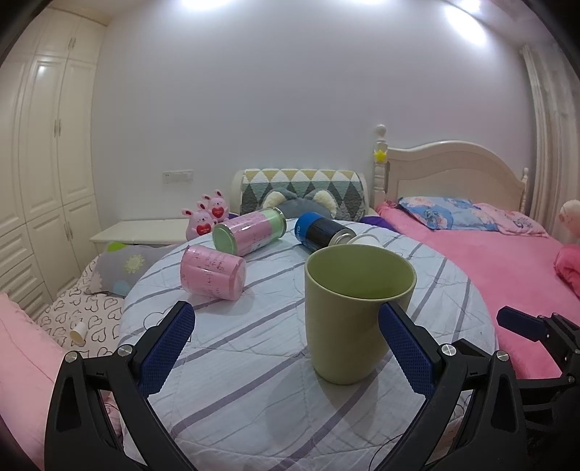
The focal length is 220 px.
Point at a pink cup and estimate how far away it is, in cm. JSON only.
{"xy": [214, 274], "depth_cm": 24.1}
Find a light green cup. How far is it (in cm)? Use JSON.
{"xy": [349, 282], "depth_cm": 18.0}
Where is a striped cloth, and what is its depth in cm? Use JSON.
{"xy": [242, 401], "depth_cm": 13.6}
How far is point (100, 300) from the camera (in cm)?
80.3
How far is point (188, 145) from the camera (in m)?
1.24
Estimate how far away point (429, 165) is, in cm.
117.6
